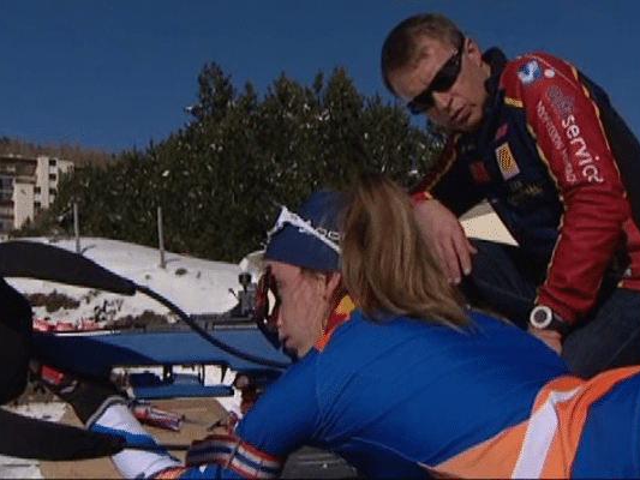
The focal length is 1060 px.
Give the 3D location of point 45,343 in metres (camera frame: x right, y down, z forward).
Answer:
(-0.64, 0.24, 2.48)

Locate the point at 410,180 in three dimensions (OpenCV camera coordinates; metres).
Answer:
(2.05, -1.35, 24.14)

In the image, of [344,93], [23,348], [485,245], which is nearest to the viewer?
[23,348]

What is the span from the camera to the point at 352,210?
2043 millimetres

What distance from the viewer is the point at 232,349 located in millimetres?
2732

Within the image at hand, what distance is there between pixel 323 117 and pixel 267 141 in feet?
4.97

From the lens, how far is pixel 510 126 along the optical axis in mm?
2500

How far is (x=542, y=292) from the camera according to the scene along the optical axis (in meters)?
2.41

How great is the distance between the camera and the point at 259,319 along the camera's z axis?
273cm

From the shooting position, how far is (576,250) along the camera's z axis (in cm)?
232

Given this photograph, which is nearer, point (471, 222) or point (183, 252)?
point (471, 222)

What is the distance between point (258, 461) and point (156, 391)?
119 centimetres

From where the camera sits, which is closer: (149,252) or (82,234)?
(149,252)

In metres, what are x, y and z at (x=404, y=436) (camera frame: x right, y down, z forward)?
(0.14, 0.33, 1.77)

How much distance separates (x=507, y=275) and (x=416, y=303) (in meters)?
0.89

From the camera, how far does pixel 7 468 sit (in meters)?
3.57

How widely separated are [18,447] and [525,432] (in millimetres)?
965

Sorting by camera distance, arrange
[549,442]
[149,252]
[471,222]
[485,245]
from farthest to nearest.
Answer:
1. [149,252]
2. [471,222]
3. [485,245]
4. [549,442]

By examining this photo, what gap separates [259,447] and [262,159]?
23.5 meters

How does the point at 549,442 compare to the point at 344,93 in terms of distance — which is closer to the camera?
the point at 549,442

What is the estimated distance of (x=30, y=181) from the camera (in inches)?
2871

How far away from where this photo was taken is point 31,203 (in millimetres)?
74051

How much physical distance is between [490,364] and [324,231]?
50 centimetres
